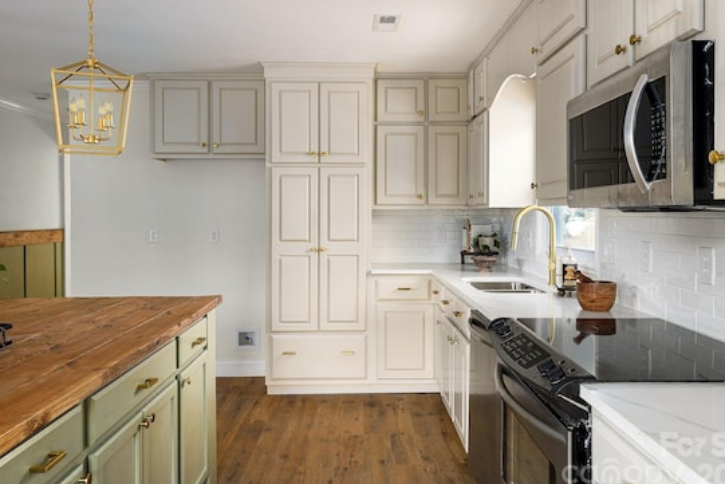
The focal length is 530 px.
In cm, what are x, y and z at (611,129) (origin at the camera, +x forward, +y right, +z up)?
(154, 73, 33)

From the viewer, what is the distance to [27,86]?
444 centimetres

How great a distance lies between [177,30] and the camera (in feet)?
10.3

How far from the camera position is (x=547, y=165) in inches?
90.9

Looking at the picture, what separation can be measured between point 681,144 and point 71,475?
1.63m

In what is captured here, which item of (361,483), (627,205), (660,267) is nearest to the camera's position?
(627,205)

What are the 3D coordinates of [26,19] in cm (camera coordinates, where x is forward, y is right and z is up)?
(298, -189, 125)

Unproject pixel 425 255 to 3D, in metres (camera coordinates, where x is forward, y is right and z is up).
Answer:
(4.40, 0.52, -0.11)

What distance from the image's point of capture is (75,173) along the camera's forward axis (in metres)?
4.44

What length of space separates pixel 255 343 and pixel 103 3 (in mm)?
2767

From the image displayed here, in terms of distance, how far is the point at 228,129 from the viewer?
4090 millimetres

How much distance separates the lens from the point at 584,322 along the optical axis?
6.37 ft

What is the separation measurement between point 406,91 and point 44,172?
12.5ft

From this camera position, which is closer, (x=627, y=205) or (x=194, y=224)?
(x=627, y=205)

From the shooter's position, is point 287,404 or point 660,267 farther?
point 287,404

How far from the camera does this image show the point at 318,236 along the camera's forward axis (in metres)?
3.88

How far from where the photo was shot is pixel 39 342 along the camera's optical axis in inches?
66.8

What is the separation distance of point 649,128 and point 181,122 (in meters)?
3.53

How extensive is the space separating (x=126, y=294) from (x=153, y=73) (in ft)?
5.95

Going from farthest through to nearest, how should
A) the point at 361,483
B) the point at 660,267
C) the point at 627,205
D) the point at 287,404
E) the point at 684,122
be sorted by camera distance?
the point at 287,404 → the point at 361,483 → the point at 660,267 → the point at 627,205 → the point at 684,122

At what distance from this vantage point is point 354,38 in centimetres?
328

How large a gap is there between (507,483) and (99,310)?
5.69ft

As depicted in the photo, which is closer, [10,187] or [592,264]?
[592,264]
